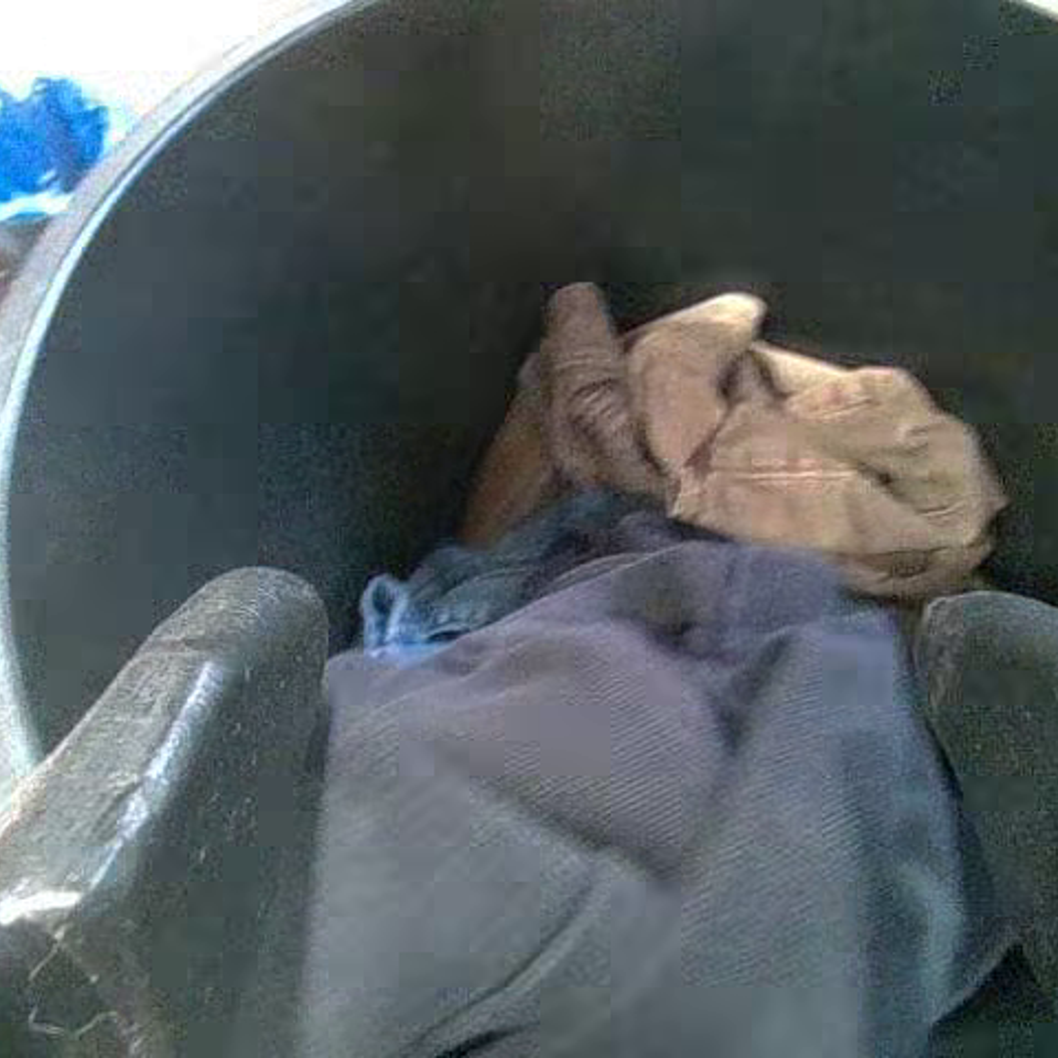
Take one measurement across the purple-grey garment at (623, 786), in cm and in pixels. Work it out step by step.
Real size ≈ 7.1 cm
Opposite edges: (327, 786), (946, 786)
Size in pixels = 946 − 327 = 619 px
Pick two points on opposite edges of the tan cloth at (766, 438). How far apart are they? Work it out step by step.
Real size ≈ 18.9 cm
Opposite edges: (514, 405), (990, 469)
Size in pixels = √((990 − 514)² + (469 − 405)²) = 480 px
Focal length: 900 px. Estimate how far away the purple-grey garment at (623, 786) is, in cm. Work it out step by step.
Distance = focal length × real size ÷ size in pixels = 900 × 7.1 ÷ 619 = 10.3 cm
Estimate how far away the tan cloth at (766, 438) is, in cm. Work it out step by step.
Distance = focal length × real size ÷ size in pixels = 900 × 18.9 ÷ 480 = 35.4 cm
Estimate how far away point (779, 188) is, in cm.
29.8
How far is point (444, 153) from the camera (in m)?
0.281
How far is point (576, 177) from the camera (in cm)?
30.2
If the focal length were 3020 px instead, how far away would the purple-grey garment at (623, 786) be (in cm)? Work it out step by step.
Distance = focal length × real size ÷ size in pixels = 3020 × 7.1 ÷ 619 = 34.6 cm
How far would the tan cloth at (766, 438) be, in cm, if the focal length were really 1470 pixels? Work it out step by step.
Distance = focal length × real size ÷ size in pixels = 1470 × 18.9 ÷ 480 = 57.9 cm
